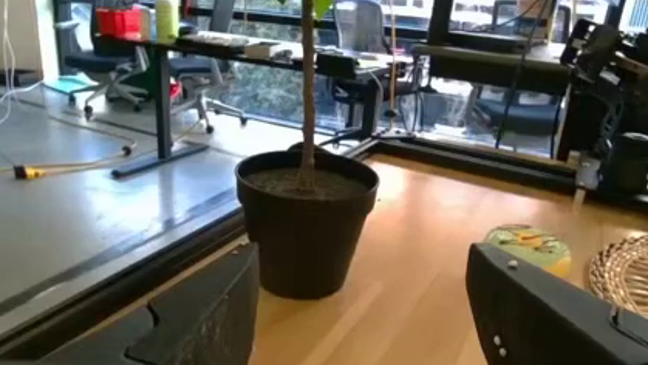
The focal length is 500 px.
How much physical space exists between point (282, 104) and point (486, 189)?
340.8cm

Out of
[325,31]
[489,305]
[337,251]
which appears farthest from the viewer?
[325,31]

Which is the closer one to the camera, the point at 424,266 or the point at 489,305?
the point at 489,305

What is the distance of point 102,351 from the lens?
0.198ft

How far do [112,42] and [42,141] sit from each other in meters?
1.128

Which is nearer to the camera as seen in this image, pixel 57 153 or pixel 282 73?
pixel 57 153

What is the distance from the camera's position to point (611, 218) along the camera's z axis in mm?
643

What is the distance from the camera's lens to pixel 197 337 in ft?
0.215

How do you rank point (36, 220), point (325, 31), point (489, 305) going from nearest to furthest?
1. point (489, 305)
2. point (36, 220)
3. point (325, 31)

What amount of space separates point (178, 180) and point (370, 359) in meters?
2.759

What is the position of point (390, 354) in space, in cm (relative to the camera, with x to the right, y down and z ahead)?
(4.9, 12.8, 37.2)

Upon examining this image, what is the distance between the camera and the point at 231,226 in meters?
0.532

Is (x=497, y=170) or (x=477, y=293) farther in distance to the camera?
(x=497, y=170)

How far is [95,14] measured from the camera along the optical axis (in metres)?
2.709

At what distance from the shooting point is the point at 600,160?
740 millimetres

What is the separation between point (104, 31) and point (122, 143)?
99.7 cm

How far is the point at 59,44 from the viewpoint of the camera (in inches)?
189.67

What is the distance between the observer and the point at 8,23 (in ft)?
15.343

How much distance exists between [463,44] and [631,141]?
560 millimetres

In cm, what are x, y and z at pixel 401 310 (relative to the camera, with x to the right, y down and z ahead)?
(6.6, 10.8, 42.6)

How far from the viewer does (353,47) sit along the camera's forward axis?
3249mm

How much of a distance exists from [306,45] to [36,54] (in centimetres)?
541.0

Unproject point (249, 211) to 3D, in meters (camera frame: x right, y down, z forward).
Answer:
(-0.060, 0.023, 0.404)
